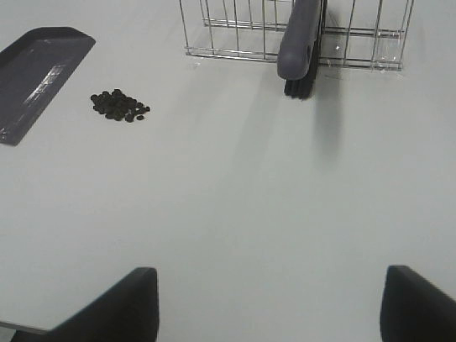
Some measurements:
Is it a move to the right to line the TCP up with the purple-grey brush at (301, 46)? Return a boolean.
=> true
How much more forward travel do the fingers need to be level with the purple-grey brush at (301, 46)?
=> 0.278 m in the pointing direction.
